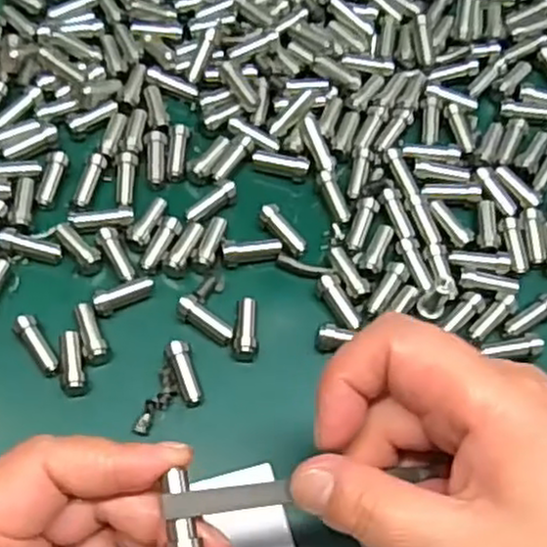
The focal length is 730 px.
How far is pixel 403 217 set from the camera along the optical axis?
0.35 metres

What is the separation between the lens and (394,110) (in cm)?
37.9

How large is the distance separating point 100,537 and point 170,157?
191 millimetres

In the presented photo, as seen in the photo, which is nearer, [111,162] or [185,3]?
[111,162]

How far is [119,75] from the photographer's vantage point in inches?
14.82

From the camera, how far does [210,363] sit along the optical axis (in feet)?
1.02

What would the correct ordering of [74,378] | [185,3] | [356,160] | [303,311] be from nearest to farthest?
1. [74,378]
2. [303,311]
3. [356,160]
4. [185,3]

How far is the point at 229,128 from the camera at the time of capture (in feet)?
1.19

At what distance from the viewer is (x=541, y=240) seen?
0.35 m

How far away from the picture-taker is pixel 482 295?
33.1 centimetres

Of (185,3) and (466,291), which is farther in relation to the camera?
(185,3)

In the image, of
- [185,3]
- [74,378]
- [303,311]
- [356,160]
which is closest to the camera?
[74,378]

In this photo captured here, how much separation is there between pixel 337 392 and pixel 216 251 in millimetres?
125

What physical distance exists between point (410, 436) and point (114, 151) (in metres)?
0.20

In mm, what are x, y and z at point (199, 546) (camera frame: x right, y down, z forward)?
(-22, 79, 204)

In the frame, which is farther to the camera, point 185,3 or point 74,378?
point 185,3

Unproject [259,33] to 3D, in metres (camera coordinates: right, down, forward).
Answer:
(-0.008, -0.119, 0.386)

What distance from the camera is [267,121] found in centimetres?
37.0

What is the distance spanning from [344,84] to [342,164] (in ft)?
0.15

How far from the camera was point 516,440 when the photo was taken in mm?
201

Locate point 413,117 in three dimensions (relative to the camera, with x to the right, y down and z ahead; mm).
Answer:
(68, -75, 378)

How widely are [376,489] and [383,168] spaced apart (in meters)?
0.19

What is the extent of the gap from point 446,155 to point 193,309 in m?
0.15
